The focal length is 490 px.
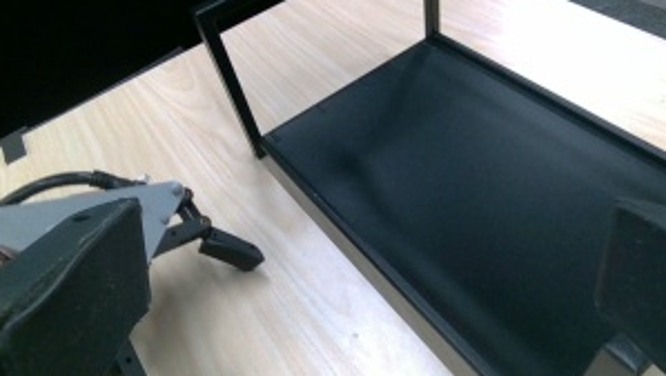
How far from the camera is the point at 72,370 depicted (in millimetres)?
70

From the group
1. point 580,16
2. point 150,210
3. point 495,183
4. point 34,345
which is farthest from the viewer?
point 580,16

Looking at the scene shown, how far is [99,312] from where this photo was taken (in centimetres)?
7.7

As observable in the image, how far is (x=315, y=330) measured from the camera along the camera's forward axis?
28.9cm

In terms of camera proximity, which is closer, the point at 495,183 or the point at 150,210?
the point at 150,210

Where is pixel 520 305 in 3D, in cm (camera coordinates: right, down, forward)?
(10.1, 6.4, 26.3)

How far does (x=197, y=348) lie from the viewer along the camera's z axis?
29.4 centimetres

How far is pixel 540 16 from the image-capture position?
0.450 metres

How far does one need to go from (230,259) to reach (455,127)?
0.186 m

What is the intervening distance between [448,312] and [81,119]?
394 millimetres

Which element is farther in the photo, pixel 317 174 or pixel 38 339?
pixel 317 174

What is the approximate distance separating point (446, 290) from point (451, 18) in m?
0.301

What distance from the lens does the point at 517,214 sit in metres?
0.300

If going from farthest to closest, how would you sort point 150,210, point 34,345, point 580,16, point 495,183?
1. point 580,16
2. point 495,183
3. point 150,210
4. point 34,345

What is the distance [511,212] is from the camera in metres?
0.302

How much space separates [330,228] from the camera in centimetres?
32.7

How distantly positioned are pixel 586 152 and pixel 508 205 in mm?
69

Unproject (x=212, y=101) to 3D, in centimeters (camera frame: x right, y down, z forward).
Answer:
(-11.3, -8.1, 45.2)

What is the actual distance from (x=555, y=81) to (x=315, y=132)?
0.657ft

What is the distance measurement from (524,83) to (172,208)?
276 millimetres

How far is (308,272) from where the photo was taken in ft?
1.035

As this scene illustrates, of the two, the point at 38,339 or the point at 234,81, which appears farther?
the point at 234,81

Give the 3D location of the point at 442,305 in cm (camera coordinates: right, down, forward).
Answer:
(6.1, 6.6, 27.1)
